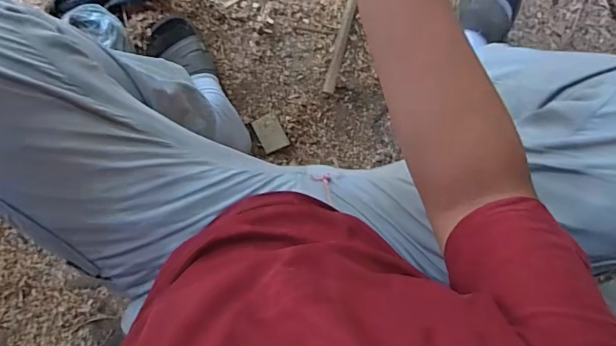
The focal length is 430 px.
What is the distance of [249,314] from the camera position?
27.5cm

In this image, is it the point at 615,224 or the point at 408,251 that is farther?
the point at 408,251

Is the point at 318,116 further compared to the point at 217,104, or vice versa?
the point at 318,116

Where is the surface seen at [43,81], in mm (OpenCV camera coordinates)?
(-233, -81, 380)

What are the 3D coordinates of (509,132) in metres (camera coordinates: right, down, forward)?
(0.161, -0.032, 0.346)

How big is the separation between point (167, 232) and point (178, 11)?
487 millimetres

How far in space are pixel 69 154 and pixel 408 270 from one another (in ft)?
1.057

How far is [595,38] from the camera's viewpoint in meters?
0.908

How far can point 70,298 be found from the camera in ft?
2.700

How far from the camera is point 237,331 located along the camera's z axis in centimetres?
26.3

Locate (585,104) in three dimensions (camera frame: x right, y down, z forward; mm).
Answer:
(264, -65, 410)

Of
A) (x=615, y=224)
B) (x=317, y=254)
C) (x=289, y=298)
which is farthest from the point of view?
(x=615, y=224)

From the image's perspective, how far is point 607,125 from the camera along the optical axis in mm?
392

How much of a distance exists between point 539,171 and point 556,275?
0.167m

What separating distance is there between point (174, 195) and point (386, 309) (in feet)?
0.927

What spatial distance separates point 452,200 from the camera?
0.358m

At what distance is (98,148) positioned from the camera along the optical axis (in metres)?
0.417

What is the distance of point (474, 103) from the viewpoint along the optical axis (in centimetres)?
33.1

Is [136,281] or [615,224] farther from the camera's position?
[136,281]

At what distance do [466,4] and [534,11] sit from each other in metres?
0.226

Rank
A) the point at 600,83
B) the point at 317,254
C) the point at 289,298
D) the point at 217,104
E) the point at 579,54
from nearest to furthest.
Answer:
the point at 289,298
the point at 317,254
the point at 600,83
the point at 579,54
the point at 217,104

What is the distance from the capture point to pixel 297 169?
1.764 feet

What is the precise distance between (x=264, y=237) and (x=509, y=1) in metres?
0.669
